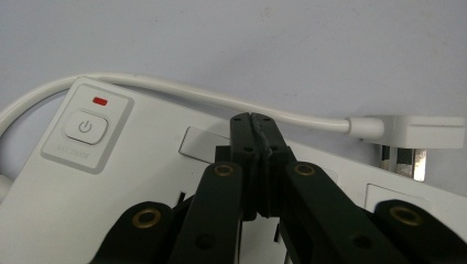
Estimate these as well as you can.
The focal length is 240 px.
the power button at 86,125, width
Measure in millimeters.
Around 18 mm, I'd say.
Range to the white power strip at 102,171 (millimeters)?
Roughly 105 mm from the viewpoint.
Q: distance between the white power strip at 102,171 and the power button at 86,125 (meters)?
Roughly 0.022 m in a straight line.
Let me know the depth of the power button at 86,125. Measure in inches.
Approximately 4.3 in.
